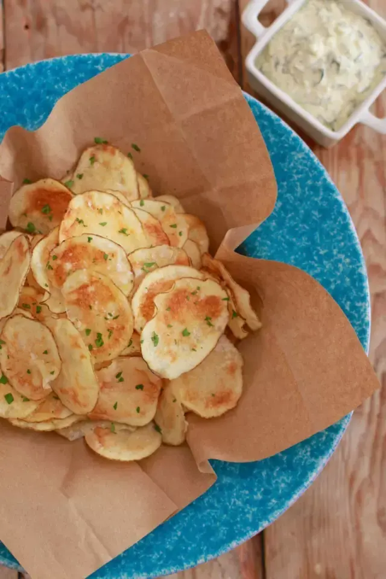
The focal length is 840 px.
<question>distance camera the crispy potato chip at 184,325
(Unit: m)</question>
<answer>0.437</answer>
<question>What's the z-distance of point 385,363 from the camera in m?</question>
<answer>0.514</answer>
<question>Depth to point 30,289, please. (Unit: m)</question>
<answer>0.446</answer>
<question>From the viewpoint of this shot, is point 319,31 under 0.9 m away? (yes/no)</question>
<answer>Yes.</answer>
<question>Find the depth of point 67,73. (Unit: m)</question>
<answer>0.473</answer>
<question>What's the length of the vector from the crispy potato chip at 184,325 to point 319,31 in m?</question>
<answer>0.209</answer>
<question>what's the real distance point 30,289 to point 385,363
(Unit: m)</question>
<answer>0.219</answer>
